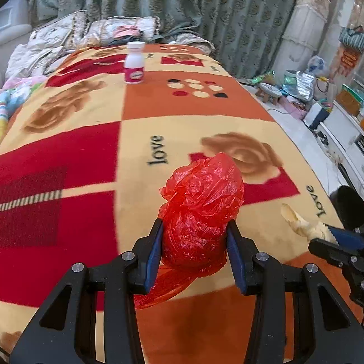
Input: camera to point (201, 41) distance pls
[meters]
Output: Around 0.900 m.
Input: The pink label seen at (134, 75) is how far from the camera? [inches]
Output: Around 13.5 in.
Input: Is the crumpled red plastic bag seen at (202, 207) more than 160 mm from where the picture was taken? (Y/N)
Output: N.
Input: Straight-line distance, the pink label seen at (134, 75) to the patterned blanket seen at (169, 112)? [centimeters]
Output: Around 16.2 cm.
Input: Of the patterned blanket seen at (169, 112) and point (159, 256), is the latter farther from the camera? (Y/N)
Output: N.
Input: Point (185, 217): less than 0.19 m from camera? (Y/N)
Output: Y.
